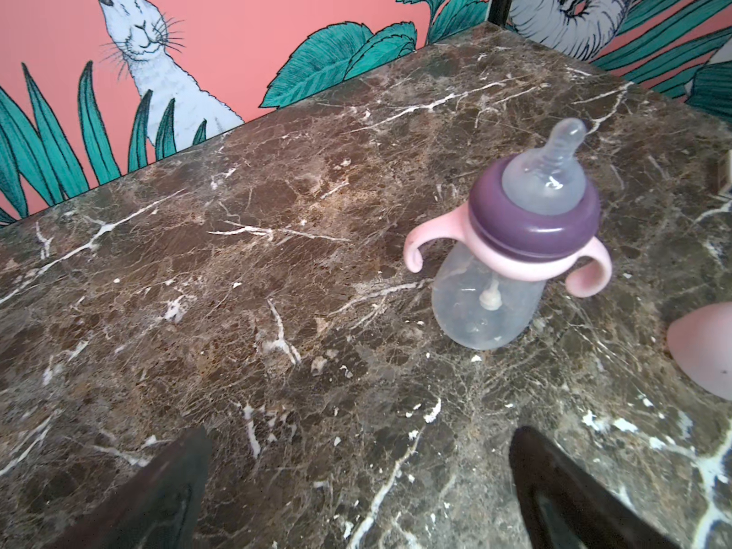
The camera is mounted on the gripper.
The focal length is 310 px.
Between the point at (694, 471) and the point at (384, 41), how much farther out is the latter, in metres? Tell me briefly.

Roughly 0.339 metres farther from the camera.

what depth is the point at (374, 37) at
(in metres) Tell me briefly.

About 0.549 metres from the camera.

Is the point at (86, 61) nearer to the point the photo was taken from than the point at (242, 509)? True or false?

false

Depth of the point at (64, 277) from the viewer, in metres? Answer in a sentence.

The depth is 0.328 metres.

What distance separates the point at (625, 169) from the point at (384, 41), in metres? Tell me briefly.

0.441 metres

The point at (625, 169) — depth, in metres? Tell me briefly.

Estimated at 0.386 metres.

